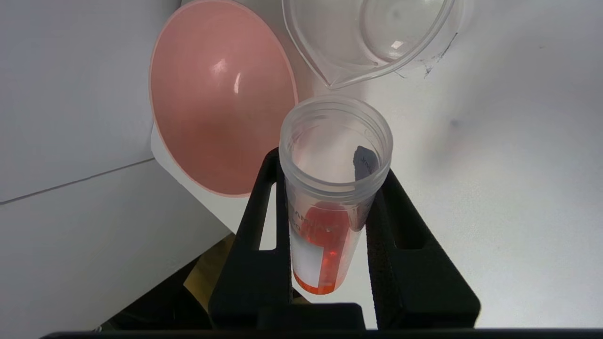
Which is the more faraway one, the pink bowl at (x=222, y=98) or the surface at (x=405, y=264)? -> The pink bowl at (x=222, y=98)
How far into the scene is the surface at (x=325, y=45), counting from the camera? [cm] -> Approx. 25.6 cm
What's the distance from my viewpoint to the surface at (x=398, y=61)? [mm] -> Approx. 222 mm
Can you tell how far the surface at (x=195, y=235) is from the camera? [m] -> Approx. 0.719 m
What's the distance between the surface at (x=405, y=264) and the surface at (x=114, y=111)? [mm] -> Approx. 356 mm
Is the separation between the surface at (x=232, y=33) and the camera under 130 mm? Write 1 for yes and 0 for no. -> 0
